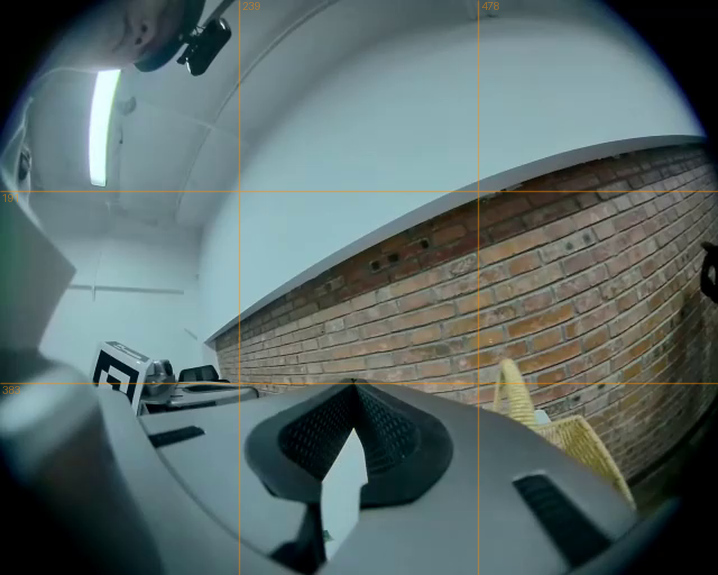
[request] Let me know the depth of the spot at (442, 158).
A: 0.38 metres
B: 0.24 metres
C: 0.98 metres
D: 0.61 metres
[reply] A
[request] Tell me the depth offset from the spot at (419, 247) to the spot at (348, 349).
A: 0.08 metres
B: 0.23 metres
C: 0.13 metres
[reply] C
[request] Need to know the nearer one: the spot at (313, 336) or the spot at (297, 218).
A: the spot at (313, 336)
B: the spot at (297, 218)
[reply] B
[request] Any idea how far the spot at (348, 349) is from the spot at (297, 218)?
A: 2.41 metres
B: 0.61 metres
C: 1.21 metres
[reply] B
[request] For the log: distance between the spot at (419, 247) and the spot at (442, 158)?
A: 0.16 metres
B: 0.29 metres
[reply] B
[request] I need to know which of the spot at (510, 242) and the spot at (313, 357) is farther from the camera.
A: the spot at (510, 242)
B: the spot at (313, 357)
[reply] B
